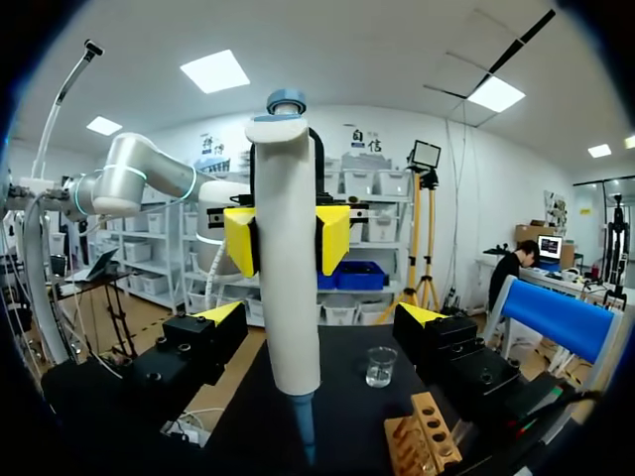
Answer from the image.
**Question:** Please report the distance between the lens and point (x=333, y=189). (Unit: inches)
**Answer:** The camera is 75.0 inches from point (x=333, y=189).

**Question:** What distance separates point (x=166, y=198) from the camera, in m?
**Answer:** I'd say 1.922 meters.

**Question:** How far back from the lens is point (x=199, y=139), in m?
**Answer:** Roughly 2.403 meters from the viewpoint.

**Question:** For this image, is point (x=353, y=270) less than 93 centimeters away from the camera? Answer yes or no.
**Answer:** no

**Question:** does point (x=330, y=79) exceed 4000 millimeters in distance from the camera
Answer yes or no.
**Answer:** no

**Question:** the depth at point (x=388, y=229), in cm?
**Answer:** It's about 177.9 centimeters away.

